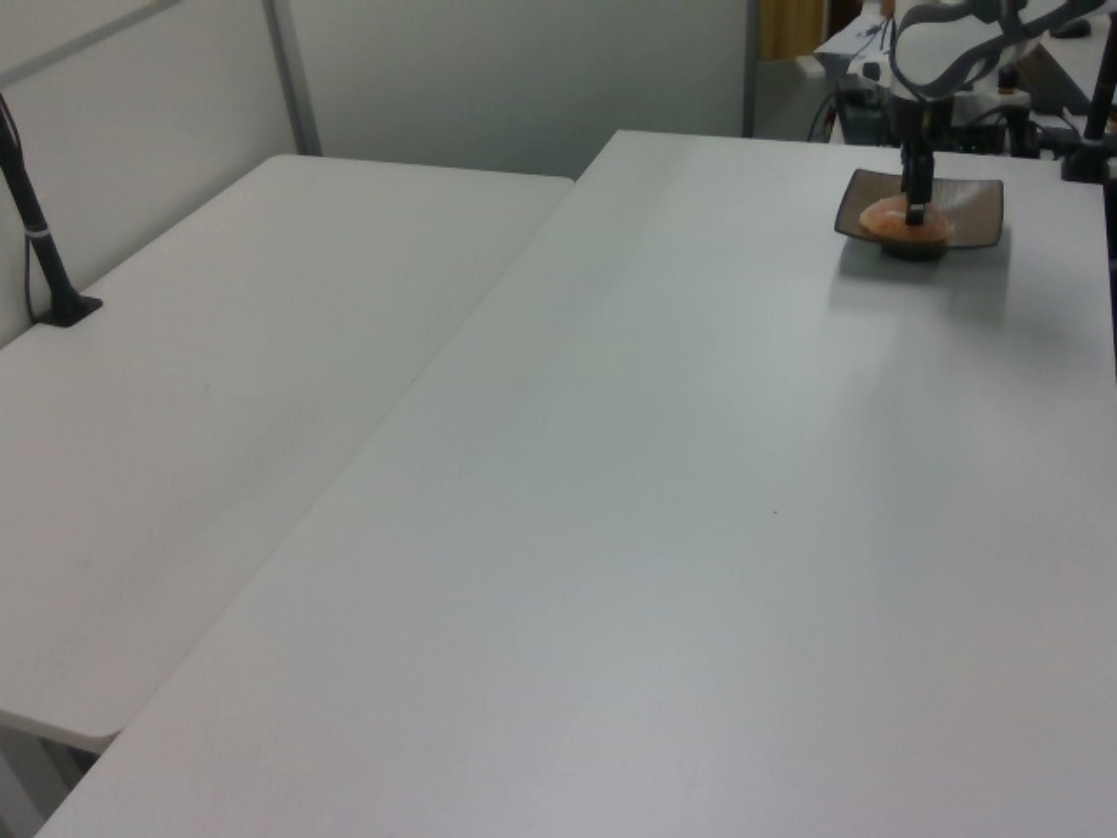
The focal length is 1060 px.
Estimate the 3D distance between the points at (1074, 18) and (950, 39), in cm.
12.7
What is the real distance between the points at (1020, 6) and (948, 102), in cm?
26.9
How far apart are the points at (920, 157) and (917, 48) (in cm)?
21.5
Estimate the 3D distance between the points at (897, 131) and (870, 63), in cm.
9.4
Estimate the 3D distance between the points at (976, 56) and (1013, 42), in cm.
4.3
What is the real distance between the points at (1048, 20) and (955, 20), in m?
0.101
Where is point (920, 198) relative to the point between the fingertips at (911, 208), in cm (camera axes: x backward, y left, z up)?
8.5, 1.7, -0.3
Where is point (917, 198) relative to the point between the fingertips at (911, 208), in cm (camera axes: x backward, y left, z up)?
8.4, 2.1, -0.3
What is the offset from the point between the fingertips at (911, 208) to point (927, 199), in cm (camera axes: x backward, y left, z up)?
8.8, 0.9, -0.6
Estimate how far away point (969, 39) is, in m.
1.125
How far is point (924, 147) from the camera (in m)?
1.362
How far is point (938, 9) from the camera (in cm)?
115.5
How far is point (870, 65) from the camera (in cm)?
136.4
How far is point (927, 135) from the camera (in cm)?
135.1
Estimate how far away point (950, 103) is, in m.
1.336
